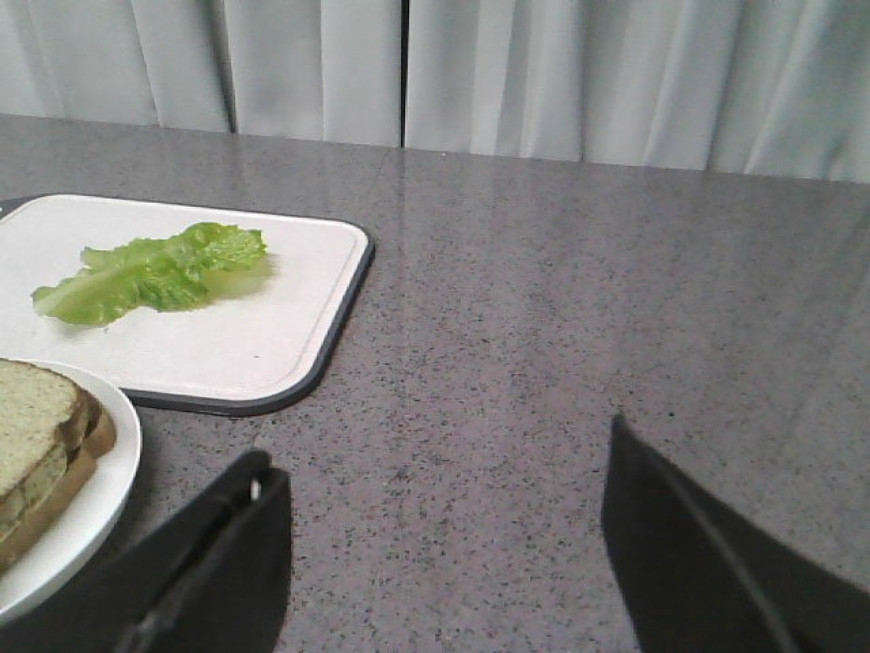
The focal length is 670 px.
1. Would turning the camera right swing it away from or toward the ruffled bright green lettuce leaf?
away from
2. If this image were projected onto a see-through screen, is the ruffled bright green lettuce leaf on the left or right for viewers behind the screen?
right
